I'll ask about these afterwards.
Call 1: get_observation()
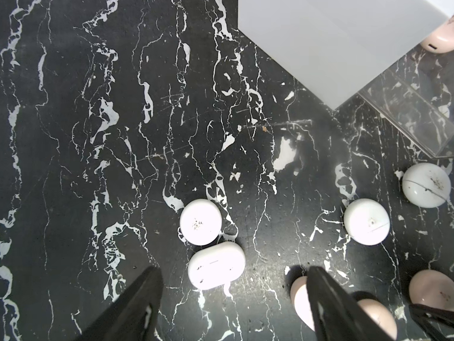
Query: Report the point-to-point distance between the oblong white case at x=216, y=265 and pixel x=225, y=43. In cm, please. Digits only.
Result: 26.4
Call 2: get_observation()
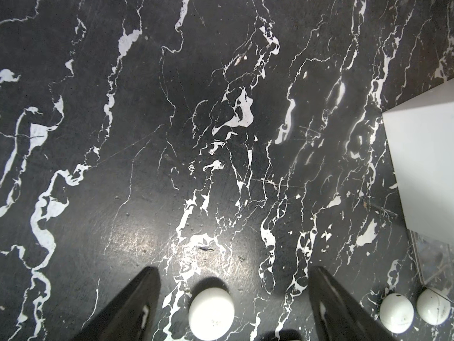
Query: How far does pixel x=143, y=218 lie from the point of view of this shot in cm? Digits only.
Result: 20.8
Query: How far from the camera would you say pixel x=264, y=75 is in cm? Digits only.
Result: 21.9
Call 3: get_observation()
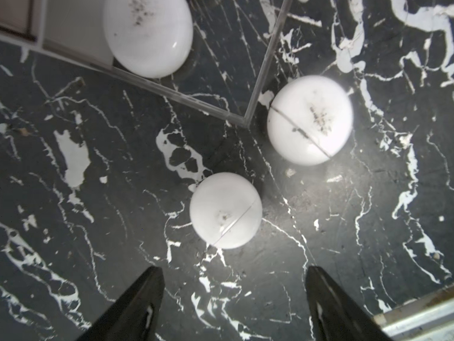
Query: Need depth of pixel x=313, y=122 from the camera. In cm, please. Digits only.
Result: 11.1
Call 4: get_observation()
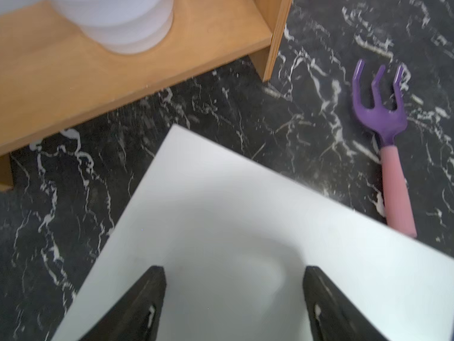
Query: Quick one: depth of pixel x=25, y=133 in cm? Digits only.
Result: 18.5
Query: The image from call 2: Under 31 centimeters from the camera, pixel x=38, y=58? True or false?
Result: true
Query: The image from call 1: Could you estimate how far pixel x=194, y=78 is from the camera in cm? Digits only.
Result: 26.8
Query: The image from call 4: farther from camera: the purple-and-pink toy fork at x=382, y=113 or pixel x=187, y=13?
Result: purple-and-pink toy fork at x=382, y=113
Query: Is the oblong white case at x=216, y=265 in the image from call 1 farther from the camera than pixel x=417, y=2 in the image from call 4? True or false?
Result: false
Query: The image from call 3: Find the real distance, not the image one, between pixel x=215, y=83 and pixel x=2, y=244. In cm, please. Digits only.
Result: 22.2
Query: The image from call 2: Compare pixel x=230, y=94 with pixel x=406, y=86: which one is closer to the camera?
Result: pixel x=230, y=94
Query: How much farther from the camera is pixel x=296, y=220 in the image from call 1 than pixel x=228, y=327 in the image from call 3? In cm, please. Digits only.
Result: 7.2
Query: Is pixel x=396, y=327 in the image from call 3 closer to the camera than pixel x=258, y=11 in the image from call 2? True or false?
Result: true
